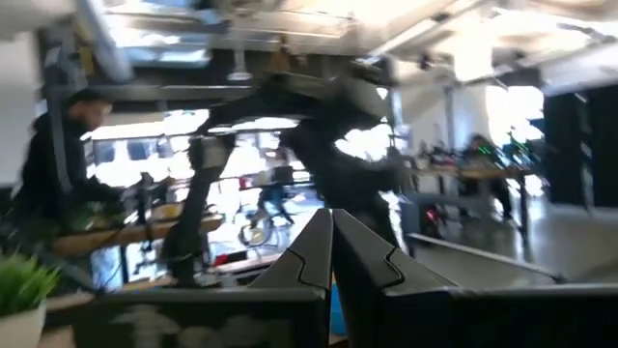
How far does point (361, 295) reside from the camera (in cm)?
7.3

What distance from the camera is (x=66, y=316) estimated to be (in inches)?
25.19

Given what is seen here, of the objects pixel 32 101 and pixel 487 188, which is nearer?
pixel 487 188

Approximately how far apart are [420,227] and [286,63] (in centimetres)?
327.9

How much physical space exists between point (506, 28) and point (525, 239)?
3061 millimetres

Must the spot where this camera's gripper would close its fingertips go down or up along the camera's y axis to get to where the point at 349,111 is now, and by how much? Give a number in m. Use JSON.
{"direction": "up", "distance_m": 0.079}

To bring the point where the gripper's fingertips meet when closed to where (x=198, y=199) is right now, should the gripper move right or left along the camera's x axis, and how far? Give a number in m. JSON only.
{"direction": "left", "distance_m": 0.228}

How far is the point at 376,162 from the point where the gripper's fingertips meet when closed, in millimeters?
245

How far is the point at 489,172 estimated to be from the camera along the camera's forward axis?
3.256m

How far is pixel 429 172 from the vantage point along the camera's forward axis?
382.1 cm

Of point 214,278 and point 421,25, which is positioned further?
point 421,25

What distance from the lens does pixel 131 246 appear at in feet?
5.163

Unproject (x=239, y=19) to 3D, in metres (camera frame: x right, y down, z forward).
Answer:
(-0.884, -1.994, 4.087)

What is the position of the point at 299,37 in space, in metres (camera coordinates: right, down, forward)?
(-0.118, -2.025, 4.696)

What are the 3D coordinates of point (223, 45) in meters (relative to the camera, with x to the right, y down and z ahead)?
(-1.280, -1.929, 4.773)

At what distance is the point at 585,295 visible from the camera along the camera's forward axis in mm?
37

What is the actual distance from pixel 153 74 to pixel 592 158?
20.581 ft

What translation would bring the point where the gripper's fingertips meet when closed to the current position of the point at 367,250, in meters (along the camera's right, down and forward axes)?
(0.004, 0.000, -0.034)

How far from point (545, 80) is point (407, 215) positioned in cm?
284.8

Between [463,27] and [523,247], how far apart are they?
10.384 feet

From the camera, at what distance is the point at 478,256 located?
125.60 inches

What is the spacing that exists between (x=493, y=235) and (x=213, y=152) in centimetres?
365.0

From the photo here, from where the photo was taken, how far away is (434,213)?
377.0 centimetres

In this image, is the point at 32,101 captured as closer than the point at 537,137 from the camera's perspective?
Yes

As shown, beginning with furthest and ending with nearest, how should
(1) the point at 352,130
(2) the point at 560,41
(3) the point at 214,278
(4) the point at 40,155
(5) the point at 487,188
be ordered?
(2) the point at 560,41, (5) the point at 487,188, (4) the point at 40,155, (3) the point at 214,278, (1) the point at 352,130

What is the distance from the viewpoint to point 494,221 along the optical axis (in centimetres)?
336.2

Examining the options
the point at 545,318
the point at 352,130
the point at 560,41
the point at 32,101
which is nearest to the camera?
the point at 545,318
